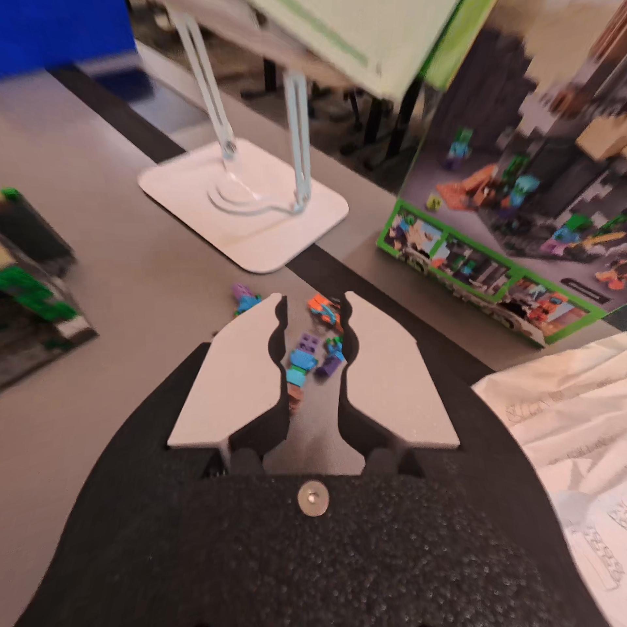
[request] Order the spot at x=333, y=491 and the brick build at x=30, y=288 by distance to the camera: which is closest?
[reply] spot at x=333, y=491
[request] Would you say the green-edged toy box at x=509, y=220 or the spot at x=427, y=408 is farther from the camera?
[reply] green-edged toy box at x=509, y=220
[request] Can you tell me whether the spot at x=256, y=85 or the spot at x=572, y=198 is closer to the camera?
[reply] spot at x=572, y=198
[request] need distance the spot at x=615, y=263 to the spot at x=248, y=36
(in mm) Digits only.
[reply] 282
